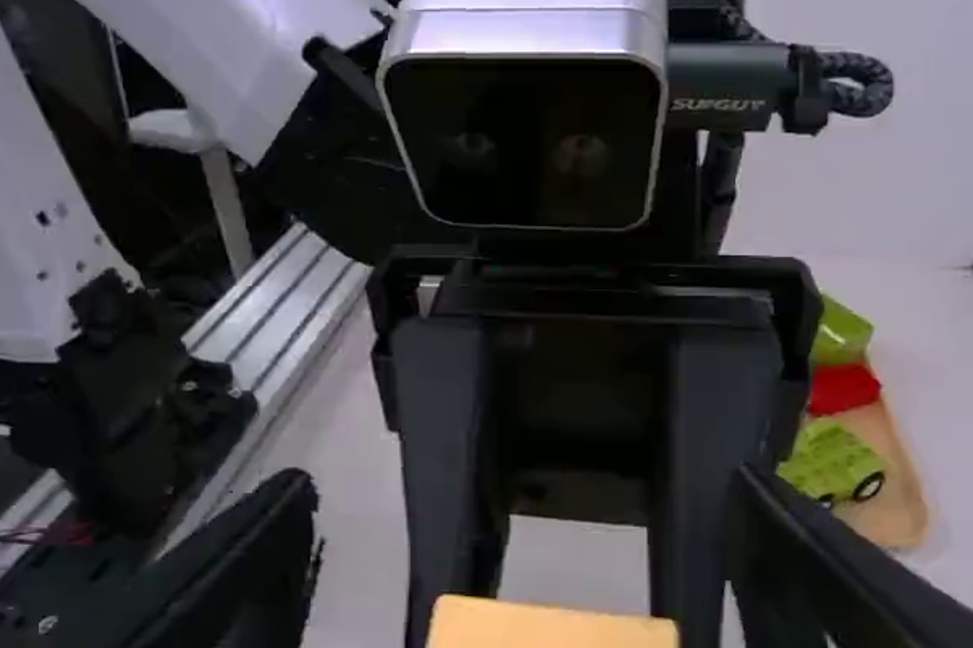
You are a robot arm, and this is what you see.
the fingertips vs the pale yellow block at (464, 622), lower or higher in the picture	Higher.
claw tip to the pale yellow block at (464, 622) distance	2.0 cm.
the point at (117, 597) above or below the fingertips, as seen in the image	Below.
